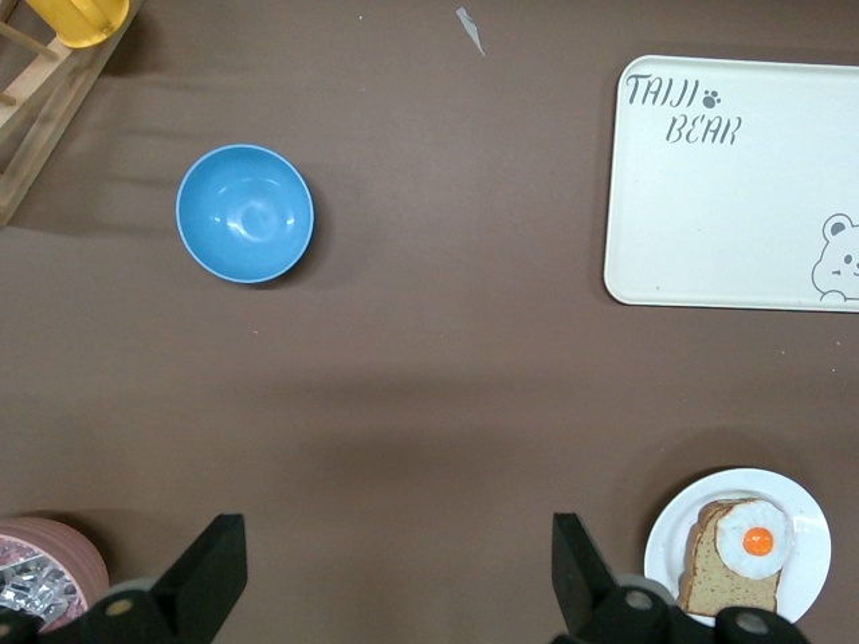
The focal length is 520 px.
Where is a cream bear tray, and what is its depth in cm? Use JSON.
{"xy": [734, 200], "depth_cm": 57.5}
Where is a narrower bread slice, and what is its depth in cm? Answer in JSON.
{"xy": [712, 586], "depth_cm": 60.4}
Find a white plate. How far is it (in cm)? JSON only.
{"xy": [803, 573], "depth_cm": 61.6}
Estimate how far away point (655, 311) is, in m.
0.59
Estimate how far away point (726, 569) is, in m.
0.60
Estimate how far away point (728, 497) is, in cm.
60.5
